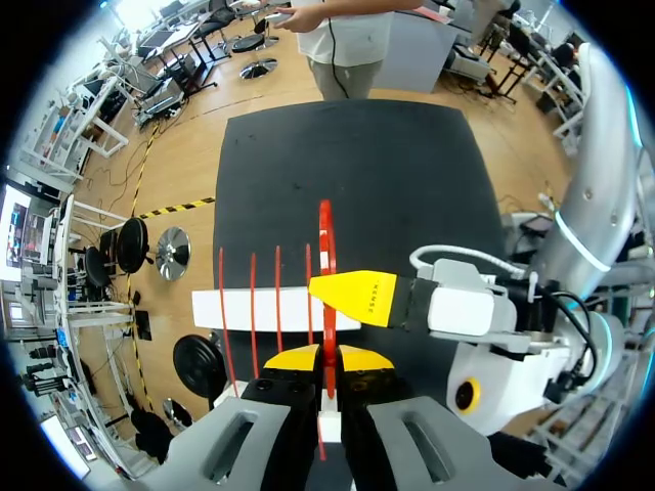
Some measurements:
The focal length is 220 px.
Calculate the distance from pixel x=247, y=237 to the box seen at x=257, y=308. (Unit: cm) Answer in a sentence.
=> Taking depth into account, pixel x=247, y=237 and the box seen at x=257, y=308 are 18.2 centimetres apart.
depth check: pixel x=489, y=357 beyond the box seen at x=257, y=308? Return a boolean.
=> False
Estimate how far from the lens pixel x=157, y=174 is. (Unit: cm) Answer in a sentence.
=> Measured from the camera, pixel x=157, y=174 is 132.8 centimetres away.
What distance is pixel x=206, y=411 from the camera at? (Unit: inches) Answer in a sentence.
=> Pixel x=206, y=411 is at a depth of 43.7 inches.
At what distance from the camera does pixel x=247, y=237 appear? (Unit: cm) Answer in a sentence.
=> Pixel x=247, y=237 lies at roughly 43.0 centimetres from the camera.
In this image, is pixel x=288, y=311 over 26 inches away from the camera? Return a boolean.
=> False
